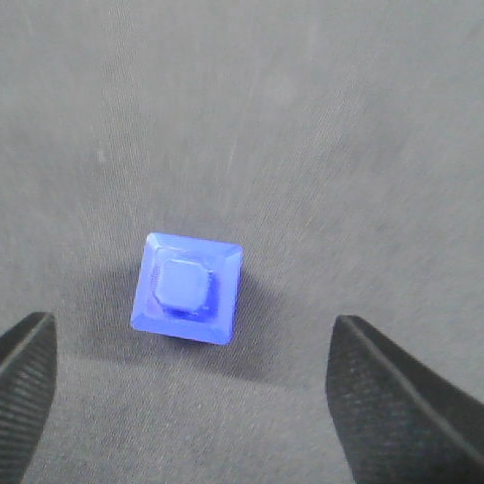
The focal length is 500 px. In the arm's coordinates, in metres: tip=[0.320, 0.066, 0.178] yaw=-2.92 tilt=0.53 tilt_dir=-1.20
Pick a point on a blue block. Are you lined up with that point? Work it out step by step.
Blue block: pixel (189, 279)
Going straight down, the gripper lands at: (212, 328)
Offset right in the picture ≈ -0.010 m
Offset up in the picture ≈ 0.021 m
Picture right, in the arm's axes = (cos(yaw), sin(yaw)) = (cos(-2.92), sin(-2.92)) = (-0.976, -0.220)
Picture up, in the arm's axes = (-sin(yaw), cos(yaw)) = (0.220, -0.976)
Move = offset right · picture right + offset up · picture up = -0.010 · (-0.976, -0.220) + 0.021 · (0.220, -0.976) = (0.014, -0.018) m
Goal = tip + move = (0.320, 0.066) + (0.014, -0.018) = (0.334, 0.048) m
Length of the move = √(0.014² + (-0.018)²) = 0.023 m
Lined up (within 0.02 m)? 0.023 ≥ 0.02, so no
